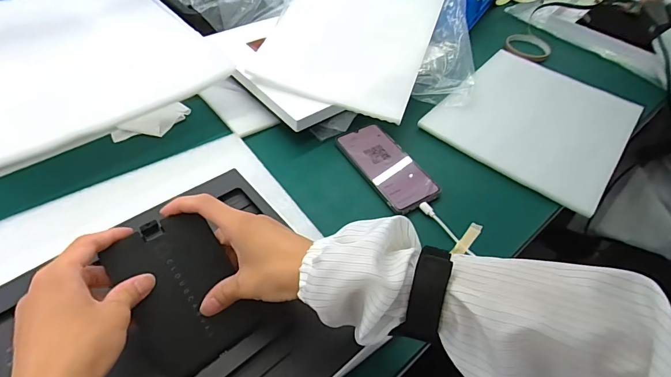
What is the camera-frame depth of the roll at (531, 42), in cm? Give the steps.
Edges: (506, 38), (550, 54)
True size across the view ≈ 9.1 cm
Size in pixels = sqrt((550 - 506)^2 + (54 - 38)^2) = 47 px
Focal length ≈ 390 px
Depth = focal length * true size / size in pixels = 390 * 9.1 / 47 = 75.5 cm
